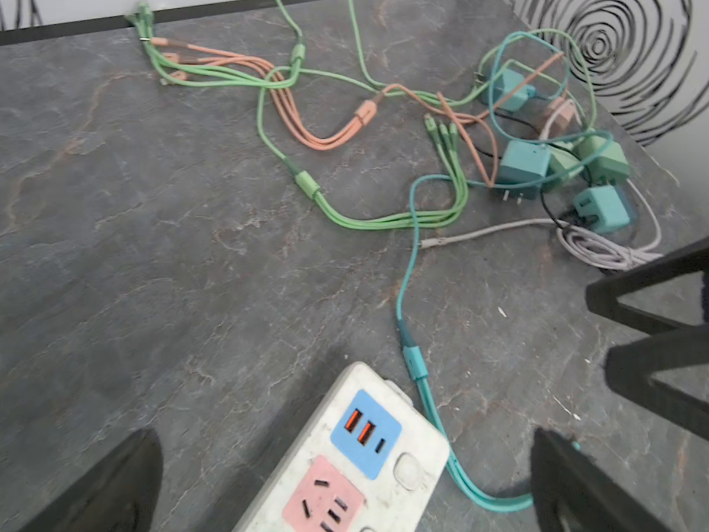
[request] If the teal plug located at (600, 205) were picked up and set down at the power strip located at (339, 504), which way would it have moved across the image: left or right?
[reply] left
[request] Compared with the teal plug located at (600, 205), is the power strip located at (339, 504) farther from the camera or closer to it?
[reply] closer
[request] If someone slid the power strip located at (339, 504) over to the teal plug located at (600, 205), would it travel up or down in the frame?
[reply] up
